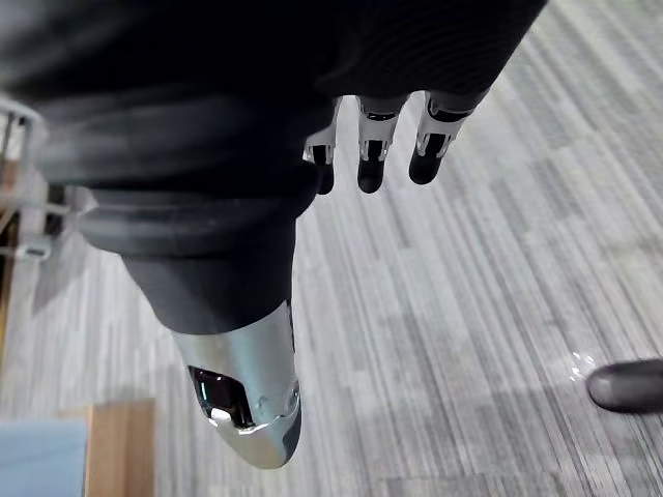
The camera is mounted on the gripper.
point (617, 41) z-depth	56.3 cm
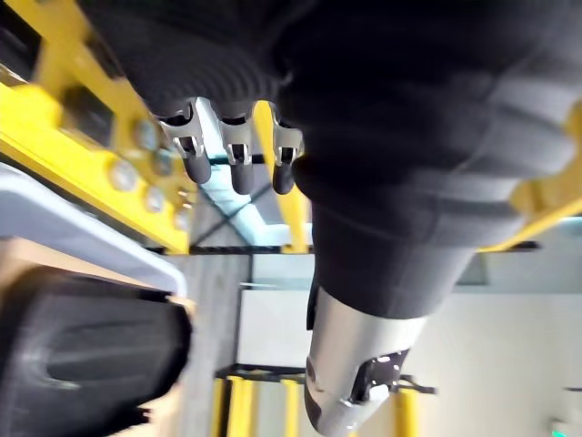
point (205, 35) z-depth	6.7 cm
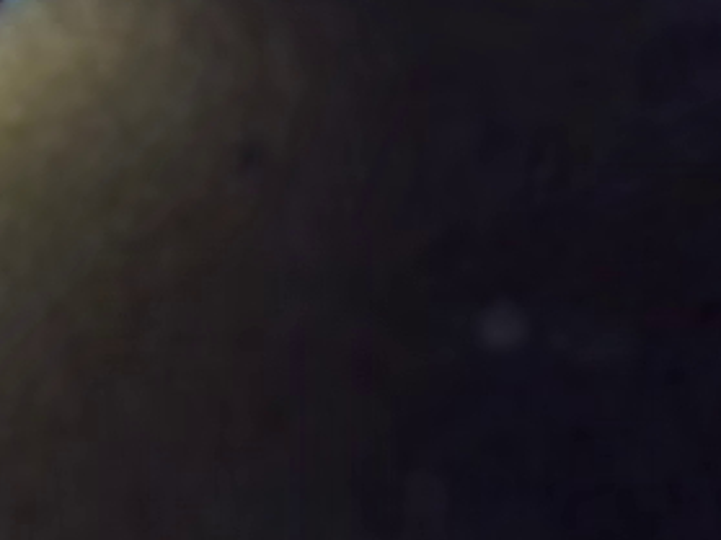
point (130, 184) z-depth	5.3 cm
